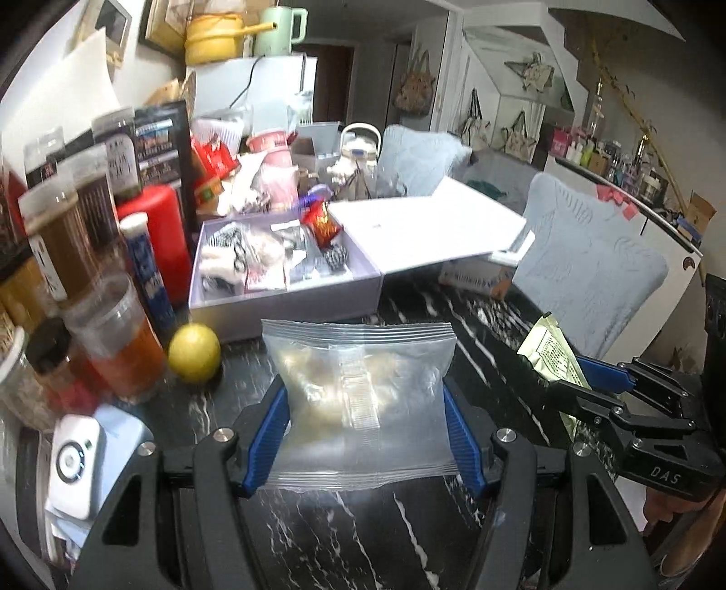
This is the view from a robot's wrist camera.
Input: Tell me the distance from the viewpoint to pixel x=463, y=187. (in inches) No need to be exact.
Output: ~19 inches
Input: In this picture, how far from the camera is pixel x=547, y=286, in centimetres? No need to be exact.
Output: ~59 centimetres
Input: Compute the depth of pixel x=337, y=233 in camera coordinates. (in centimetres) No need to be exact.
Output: ~41 centimetres
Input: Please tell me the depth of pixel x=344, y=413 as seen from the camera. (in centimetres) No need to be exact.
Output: ~10 centimetres
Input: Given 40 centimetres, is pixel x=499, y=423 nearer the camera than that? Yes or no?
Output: yes
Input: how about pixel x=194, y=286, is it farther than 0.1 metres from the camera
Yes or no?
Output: yes
